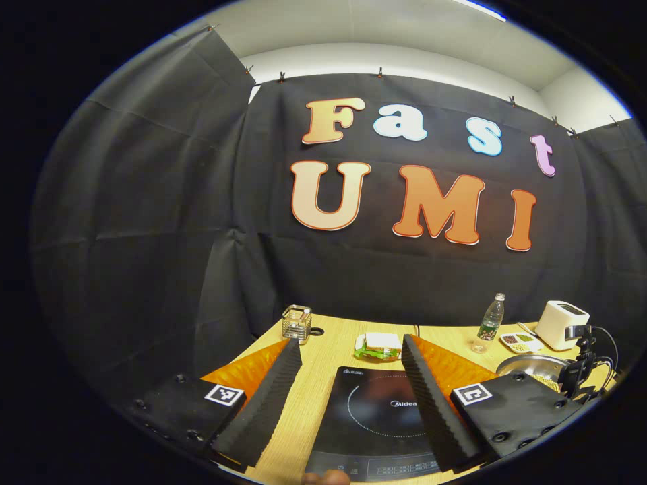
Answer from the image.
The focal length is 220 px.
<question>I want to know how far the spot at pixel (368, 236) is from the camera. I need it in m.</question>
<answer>0.775</answer>
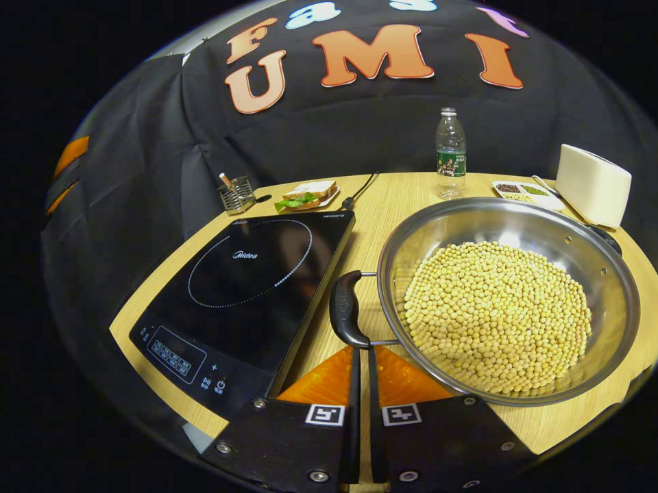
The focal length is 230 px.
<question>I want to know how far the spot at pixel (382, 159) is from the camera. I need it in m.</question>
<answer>0.651</answer>
